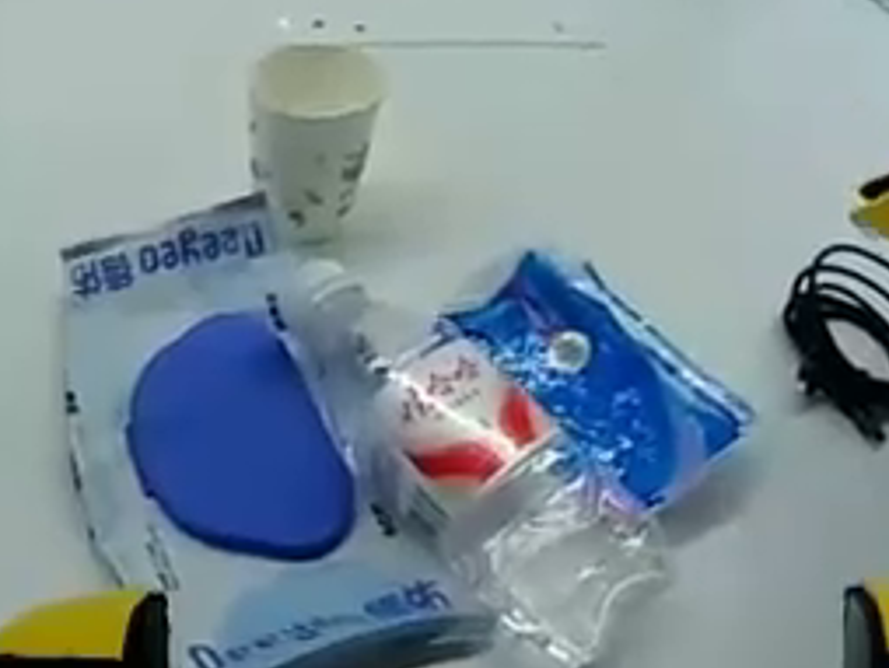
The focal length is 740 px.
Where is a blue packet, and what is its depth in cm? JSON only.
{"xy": [631, 396], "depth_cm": 31.0}
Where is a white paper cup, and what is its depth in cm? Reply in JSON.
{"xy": [320, 92], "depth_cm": 33.2}
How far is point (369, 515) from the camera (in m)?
0.254
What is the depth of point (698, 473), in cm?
27.8
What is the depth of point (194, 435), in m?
0.250
